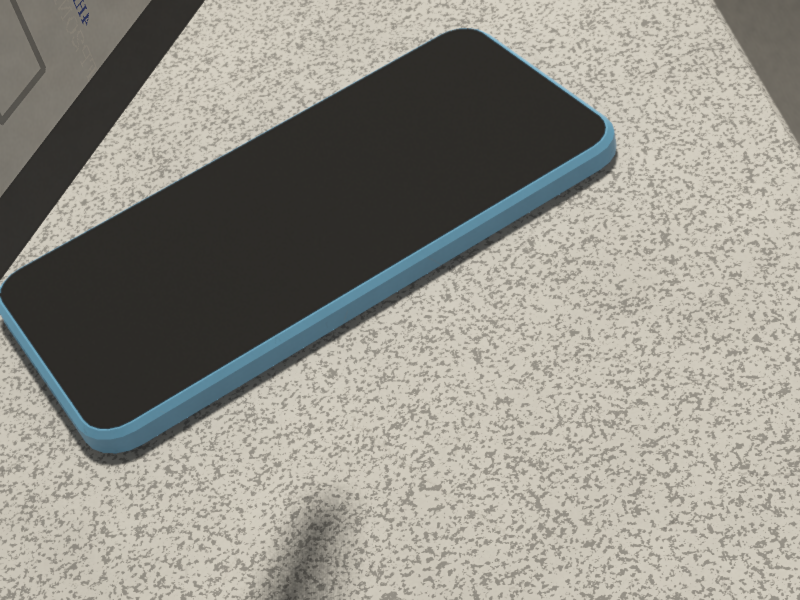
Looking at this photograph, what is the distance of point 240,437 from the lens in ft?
1.236

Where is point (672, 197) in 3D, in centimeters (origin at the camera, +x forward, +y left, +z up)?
(40.4, -6.8, 2.6)

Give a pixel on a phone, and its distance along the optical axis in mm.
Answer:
(296, 234), 412 mm

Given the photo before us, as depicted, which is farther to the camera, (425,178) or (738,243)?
(425,178)

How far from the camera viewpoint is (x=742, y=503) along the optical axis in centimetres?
33.3

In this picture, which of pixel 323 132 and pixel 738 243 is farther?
pixel 323 132

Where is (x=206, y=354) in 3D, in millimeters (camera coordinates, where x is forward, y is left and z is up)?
(387, 46, -13)

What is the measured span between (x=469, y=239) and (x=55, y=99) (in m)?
0.161

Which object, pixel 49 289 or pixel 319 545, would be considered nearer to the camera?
pixel 319 545

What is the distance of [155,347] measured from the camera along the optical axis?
393 millimetres

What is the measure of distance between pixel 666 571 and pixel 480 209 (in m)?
0.115

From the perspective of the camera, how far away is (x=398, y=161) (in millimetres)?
424

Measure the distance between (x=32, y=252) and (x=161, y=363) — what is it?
0.248 ft

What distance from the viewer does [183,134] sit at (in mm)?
467

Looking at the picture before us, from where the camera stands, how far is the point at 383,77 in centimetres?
45.2

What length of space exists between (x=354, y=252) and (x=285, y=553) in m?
0.086

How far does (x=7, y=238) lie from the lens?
25.3 cm

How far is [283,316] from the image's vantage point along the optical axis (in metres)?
0.391
